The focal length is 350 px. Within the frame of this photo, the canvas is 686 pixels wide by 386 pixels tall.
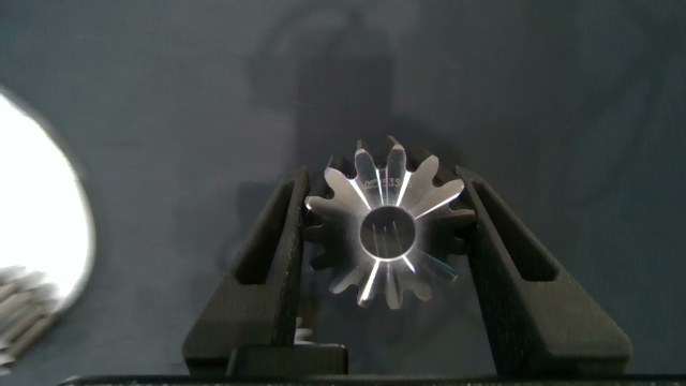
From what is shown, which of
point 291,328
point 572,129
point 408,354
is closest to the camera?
point 291,328

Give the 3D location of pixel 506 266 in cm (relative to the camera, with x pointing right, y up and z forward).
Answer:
(3.7, -1.7, 8.1)

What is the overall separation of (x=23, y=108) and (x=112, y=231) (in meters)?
0.063

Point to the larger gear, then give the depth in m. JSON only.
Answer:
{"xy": [383, 232], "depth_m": 0.099}

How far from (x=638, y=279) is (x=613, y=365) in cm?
18.0

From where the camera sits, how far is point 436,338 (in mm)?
203

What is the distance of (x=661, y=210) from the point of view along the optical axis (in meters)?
0.182

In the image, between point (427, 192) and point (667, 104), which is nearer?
point (427, 192)

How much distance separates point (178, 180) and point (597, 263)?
224 mm

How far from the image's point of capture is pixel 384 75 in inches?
5.97

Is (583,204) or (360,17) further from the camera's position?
(583,204)

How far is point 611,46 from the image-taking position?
152mm

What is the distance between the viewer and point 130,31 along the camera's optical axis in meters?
0.141

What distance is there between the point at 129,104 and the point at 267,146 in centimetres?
6.1

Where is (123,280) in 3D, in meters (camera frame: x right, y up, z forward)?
(-0.116, -0.045, 0.179)

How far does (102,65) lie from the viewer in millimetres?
144

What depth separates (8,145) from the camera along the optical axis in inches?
5.80

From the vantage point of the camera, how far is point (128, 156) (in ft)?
0.516
